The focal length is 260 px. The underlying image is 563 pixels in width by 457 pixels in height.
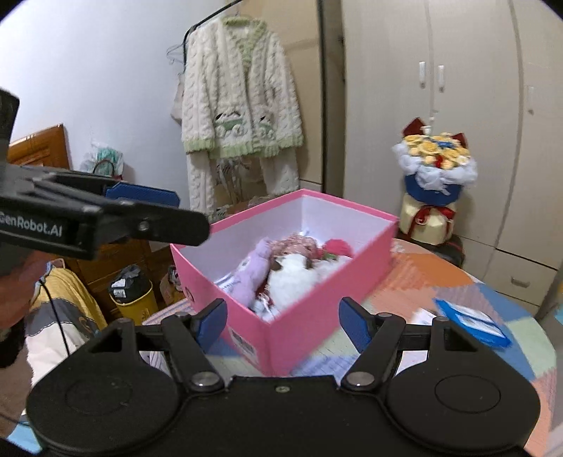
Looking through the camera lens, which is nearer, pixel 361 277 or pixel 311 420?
pixel 311 420

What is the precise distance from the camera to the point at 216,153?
1.002 metres

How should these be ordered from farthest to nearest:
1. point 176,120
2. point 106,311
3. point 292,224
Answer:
point 176,120 → point 106,311 → point 292,224

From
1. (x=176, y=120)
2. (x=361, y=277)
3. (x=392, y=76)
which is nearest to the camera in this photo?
(x=361, y=277)

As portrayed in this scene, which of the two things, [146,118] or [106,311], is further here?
[146,118]

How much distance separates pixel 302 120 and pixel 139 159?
36.51 inches

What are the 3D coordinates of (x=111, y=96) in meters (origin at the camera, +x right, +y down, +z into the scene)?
(-0.915, -0.794, 1.021)

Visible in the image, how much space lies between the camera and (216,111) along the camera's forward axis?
91.5 centimetres

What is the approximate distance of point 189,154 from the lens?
3.225 feet

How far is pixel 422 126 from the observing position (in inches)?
26.64

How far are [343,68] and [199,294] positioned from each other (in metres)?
1.224

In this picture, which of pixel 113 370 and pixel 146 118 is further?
pixel 146 118

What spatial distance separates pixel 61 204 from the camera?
0.235ft

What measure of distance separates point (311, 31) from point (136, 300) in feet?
4.833

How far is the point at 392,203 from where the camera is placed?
99.0cm

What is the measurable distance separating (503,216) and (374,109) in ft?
2.111

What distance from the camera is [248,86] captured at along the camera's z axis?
3.144ft

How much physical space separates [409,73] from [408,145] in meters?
0.349

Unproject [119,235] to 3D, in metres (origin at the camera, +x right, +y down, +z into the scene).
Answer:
(-0.068, -0.004, 0.095)

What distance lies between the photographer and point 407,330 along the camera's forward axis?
8.8cm

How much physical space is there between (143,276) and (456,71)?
1.521 meters

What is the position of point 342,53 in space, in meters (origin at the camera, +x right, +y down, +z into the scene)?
(0.295, -0.931, 1.010)

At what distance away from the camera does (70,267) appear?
36.40 inches
